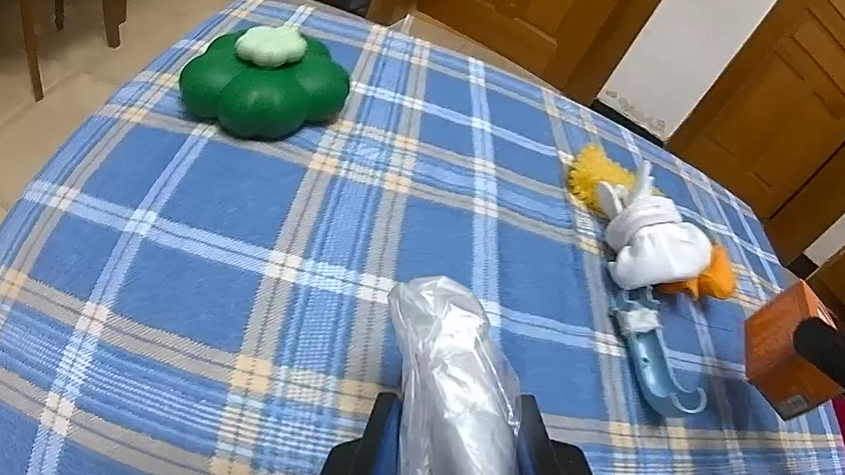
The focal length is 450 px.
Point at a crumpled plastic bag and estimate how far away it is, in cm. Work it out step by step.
Pixel: (450, 408)
Opposite edges: (402, 414), (515, 414)
Apparent size = 515 - 402 = 113 px
Real size ~ 2.7 cm
Distance from the camera = focal length * real size / apparent size = 450 * 2.7 / 113 = 10.8 cm
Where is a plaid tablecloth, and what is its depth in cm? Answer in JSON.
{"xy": [176, 262], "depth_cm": 14.8}
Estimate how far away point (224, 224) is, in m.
0.17
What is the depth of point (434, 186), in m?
0.23
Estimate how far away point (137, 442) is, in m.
0.11
